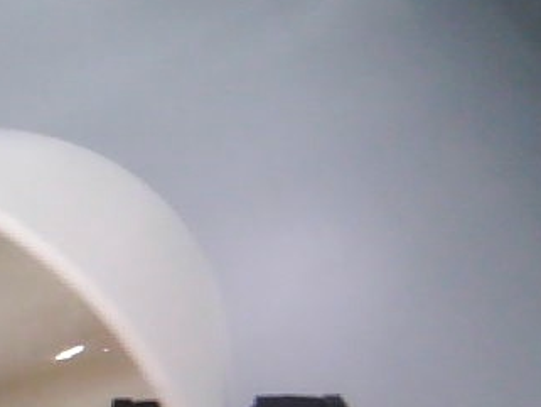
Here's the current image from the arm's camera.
What depth does the camera see the grey floor at x=496, y=242 at?
=> Depth: 1.22 m.
Need depth of point x=182, y=402 from the camera.
=> Roughly 0.10 m.
Is the distance from the camera to the white bin at x=9, y=208 smaller than the distance from the camera to point x=447, y=245?
=> Yes.
am i right that point x=386, y=83 is further from camera than point x=415, y=183
=> Yes.
If I'm looking through this camera, how far away is point x=76, y=350?
=> It's roughly 0.18 m from the lens.
